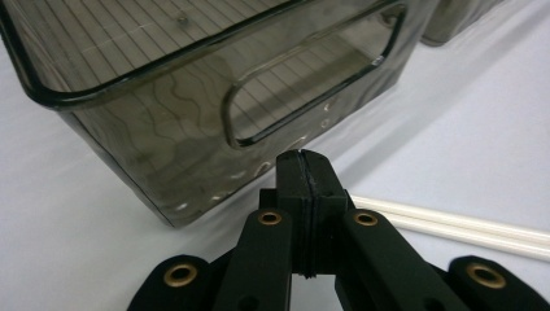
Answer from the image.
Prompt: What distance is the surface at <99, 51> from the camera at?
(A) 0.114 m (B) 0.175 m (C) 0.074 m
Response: (B)

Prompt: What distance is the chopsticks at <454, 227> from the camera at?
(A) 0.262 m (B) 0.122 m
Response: (B)

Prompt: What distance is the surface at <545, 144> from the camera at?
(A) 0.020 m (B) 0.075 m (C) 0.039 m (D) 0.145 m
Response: (D)

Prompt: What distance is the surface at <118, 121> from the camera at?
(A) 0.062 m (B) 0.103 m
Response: (A)

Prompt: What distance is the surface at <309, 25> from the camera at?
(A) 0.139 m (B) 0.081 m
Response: (B)

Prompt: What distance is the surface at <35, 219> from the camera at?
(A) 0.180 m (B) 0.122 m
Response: (B)

